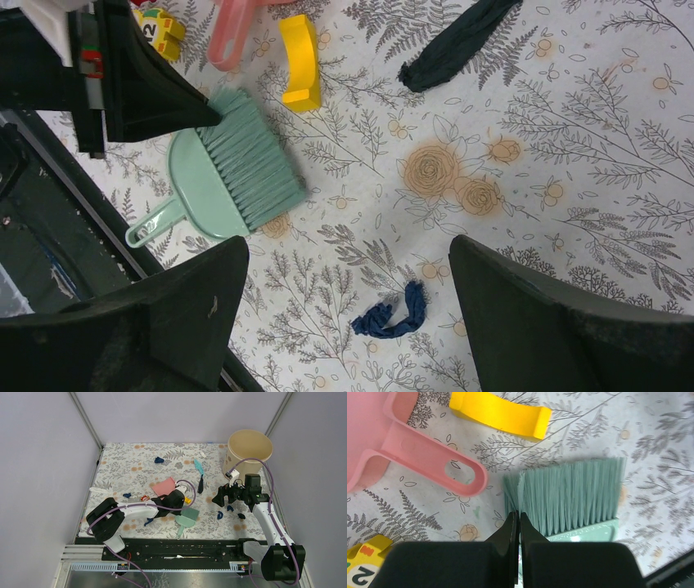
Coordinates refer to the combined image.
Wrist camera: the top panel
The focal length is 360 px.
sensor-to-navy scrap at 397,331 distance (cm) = 26.5
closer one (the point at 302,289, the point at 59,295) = point at 302,289
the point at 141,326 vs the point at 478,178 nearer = point at 141,326
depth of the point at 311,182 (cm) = 30.8
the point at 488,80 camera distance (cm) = 27.1
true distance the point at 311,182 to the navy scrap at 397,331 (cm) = 14.0
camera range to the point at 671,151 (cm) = 23.2
